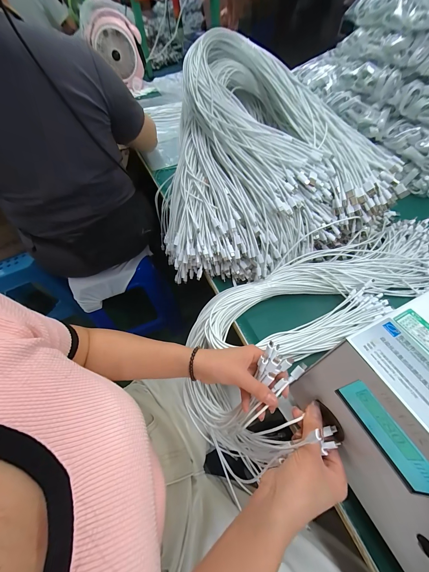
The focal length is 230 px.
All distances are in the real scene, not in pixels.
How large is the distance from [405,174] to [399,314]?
2.314 ft

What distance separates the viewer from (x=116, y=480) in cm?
19.8

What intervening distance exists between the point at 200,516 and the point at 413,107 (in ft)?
3.381

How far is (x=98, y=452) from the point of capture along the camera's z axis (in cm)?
19.8

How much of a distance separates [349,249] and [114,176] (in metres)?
0.609

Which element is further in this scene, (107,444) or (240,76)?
(240,76)

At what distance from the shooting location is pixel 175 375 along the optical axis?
1.155ft

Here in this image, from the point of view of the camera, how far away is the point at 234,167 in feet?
1.429

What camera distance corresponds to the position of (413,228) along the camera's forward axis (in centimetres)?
54.6

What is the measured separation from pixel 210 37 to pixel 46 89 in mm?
359

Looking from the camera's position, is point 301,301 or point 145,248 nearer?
point 301,301

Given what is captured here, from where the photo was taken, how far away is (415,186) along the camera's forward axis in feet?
2.175

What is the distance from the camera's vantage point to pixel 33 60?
43.9 centimetres

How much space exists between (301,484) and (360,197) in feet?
1.558

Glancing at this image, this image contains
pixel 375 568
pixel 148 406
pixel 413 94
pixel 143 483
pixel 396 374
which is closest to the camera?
pixel 396 374

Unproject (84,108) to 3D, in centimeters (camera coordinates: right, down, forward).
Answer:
(-29.0, -39.6, 51.2)

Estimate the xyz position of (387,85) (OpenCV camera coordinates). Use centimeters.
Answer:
(49.6, -57.3, 65.7)

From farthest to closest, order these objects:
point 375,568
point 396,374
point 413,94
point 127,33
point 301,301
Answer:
point 127,33
point 413,94
point 301,301
point 375,568
point 396,374

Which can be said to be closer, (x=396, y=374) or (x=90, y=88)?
(x=396, y=374)

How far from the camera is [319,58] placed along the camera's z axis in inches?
32.83

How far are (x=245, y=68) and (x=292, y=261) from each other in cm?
45.1

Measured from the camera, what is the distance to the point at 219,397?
1.484 feet

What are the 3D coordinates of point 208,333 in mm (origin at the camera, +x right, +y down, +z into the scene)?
(-11, 89, 433)
